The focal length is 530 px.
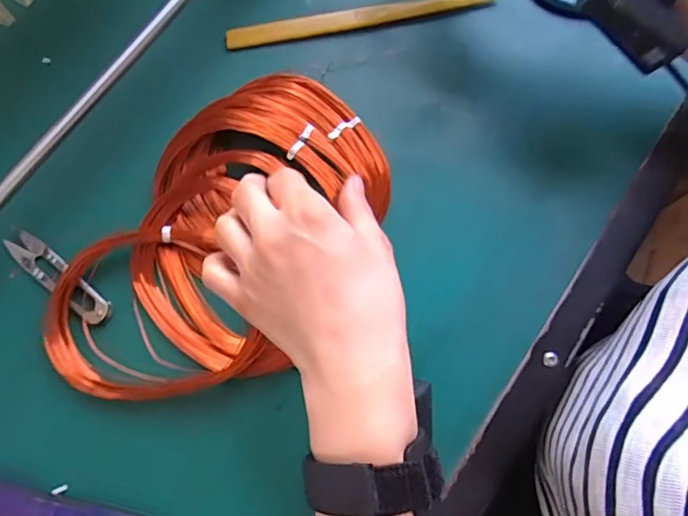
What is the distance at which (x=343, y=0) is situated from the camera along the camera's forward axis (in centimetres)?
48.6

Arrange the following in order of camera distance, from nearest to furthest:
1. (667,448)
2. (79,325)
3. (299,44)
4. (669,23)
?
(667,448), (669,23), (79,325), (299,44)

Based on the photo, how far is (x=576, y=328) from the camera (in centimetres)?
37.7

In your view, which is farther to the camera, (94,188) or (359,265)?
(94,188)

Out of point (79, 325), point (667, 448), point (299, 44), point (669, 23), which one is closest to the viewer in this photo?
point (667, 448)

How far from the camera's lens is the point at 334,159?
38.8 centimetres

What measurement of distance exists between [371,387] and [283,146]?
21.2cm

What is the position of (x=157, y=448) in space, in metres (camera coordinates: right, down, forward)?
(-0.130, 0.133, 0.368)

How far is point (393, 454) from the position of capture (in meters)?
0.230

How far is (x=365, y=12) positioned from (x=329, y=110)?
0.323 ft

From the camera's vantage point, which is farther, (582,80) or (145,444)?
(582,80)

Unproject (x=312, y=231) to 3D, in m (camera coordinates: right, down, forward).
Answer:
(-0.015, -0.012, 0.252)

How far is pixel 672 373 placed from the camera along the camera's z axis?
0.870 ft

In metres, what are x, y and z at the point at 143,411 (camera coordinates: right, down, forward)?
(-0.141, 0.108, 0.371)

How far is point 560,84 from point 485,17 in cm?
8.6

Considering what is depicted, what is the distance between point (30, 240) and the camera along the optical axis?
39.5cm

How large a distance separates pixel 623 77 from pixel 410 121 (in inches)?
6.86

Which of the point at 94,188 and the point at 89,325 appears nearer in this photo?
the point at 89,325

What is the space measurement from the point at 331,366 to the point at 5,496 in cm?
25.9

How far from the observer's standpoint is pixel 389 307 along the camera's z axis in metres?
0.251

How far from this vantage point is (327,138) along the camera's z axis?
39.1cm

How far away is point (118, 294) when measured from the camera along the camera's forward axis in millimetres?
390

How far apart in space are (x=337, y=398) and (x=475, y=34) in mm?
354
